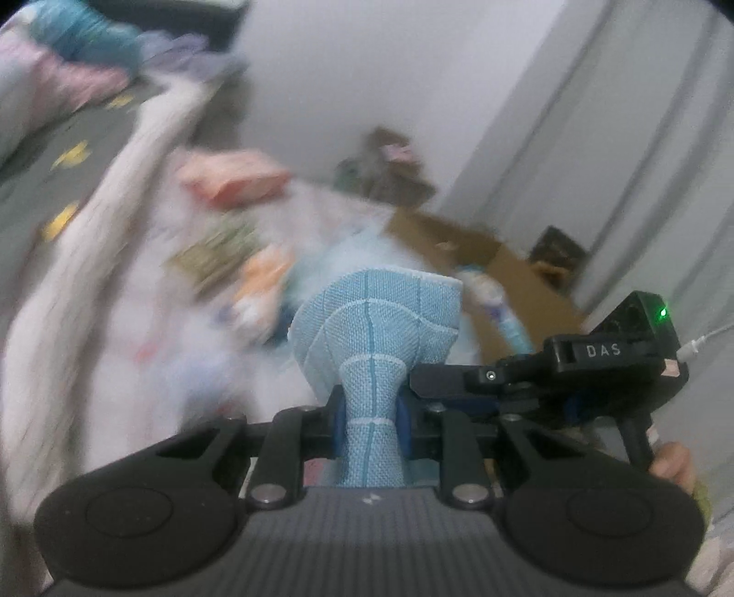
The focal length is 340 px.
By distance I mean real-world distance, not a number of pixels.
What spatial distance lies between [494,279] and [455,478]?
624 millimetres

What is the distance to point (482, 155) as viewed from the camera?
1.570 metres

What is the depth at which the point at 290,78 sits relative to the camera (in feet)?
4.985

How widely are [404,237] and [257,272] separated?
0.678ft

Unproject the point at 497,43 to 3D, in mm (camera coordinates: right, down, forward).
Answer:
(689, -1477, 1349)

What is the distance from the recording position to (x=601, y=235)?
1.243 m

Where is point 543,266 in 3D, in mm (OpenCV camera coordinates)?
(676, -179, 1221)

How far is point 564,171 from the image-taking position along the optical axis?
138.8 cm

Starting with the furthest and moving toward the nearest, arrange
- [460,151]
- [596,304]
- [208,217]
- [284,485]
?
[460,151] > [596,304] > [208,217] > [284,485]

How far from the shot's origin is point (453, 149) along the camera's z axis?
1.658 metres

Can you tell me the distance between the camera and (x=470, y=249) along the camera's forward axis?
606mm

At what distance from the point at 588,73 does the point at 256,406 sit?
2.034 meters

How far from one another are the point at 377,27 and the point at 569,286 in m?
1.703

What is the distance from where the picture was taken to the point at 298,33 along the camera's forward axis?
1.342m

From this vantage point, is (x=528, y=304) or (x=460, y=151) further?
(x=460, y=151)

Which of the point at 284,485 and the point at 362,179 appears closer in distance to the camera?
the point at 284,485

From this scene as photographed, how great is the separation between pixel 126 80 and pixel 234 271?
90.8 cm

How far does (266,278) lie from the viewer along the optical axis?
351 millimetres

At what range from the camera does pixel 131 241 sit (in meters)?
0.334

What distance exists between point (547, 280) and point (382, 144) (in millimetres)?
1234

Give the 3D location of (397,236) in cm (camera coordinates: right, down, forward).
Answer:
(3.4, -10.4, 46.7)

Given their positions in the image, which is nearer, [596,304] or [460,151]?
[596,304]

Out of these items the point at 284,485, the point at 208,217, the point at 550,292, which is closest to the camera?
the point at 284,485
